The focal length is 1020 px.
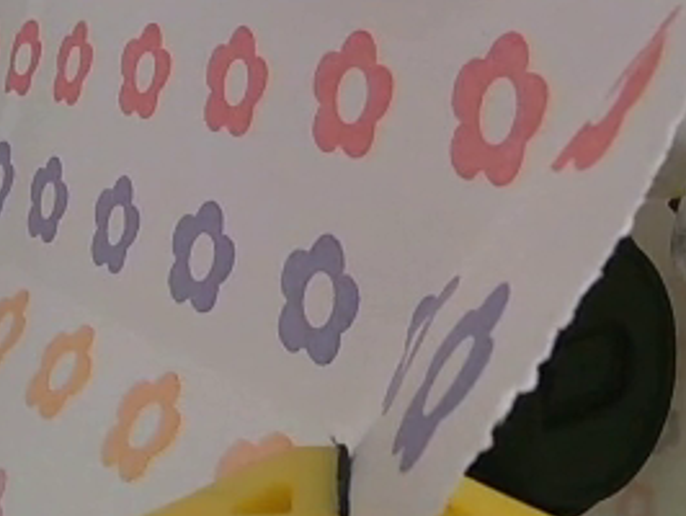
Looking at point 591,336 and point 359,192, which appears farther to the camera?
point 591,336

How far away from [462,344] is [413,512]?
14mm

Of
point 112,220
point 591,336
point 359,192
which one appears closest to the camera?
point 359,192

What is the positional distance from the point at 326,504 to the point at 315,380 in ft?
0.08

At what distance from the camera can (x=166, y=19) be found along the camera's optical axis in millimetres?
150

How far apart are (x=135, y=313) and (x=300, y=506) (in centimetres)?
5.9

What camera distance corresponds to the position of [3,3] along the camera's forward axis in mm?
210

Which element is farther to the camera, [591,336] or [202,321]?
[591,336]

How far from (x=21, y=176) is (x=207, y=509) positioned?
11.0cm

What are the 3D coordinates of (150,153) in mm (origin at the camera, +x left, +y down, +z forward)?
(27, -15, 143)

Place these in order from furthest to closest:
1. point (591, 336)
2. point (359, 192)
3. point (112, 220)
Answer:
point (591, 336) > point (112, 220) > point (359, 192)

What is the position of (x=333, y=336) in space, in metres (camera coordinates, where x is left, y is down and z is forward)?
(0.001, 0.008, 0.105)

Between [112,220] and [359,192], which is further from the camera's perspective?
[112,220]

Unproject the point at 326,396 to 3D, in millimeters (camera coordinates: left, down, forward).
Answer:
(2, 13, 103)

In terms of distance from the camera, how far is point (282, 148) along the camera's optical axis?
0.12 metres

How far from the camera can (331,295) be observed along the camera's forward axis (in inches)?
4.19

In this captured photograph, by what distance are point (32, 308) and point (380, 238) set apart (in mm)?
78

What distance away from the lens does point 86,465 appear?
134mm

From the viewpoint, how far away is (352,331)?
4.05 inches

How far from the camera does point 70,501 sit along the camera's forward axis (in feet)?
0.44

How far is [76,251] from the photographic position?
153 mm

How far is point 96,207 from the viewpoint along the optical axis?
5.98 inches
